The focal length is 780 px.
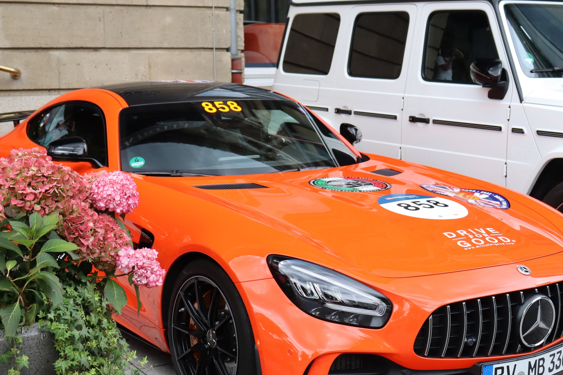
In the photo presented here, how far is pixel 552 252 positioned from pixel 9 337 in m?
2.43

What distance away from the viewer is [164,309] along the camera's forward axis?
386 cm

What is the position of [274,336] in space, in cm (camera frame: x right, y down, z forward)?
(-3, 60, 312)

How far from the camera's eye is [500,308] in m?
3.26

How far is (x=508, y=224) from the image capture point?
387 centimetres

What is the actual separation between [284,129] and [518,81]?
1.92 metres

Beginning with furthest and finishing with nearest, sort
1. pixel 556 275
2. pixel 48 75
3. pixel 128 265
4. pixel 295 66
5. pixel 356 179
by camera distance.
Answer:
pixel 48 75 → pixel 295 66 → pixel 356 179 → pixel 556 275 → pixel 128 265

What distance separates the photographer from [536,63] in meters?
5.80

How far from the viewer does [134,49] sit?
9.72 metres

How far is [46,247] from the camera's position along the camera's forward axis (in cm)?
270

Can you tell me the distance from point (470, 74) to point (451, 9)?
695 mm

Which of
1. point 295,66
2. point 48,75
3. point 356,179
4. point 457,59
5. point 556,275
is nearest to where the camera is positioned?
point 556,275

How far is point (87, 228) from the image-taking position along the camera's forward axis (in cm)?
281

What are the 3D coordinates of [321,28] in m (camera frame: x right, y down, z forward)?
(0.38, -1.50, 7.43)

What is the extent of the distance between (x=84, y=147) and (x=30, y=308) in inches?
75.6

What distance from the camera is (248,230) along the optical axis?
3455mm

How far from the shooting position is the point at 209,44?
33.3 feet

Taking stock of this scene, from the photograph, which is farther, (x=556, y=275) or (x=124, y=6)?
(x=124, y=6)

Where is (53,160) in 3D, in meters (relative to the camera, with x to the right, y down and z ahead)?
(-1.36, -0.16, 4.70)

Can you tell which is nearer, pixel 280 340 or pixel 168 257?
pixel 280 340

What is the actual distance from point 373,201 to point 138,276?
1.42 metres

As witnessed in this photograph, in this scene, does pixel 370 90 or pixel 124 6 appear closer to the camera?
pixel 370 90

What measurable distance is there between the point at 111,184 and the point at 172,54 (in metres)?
7.26
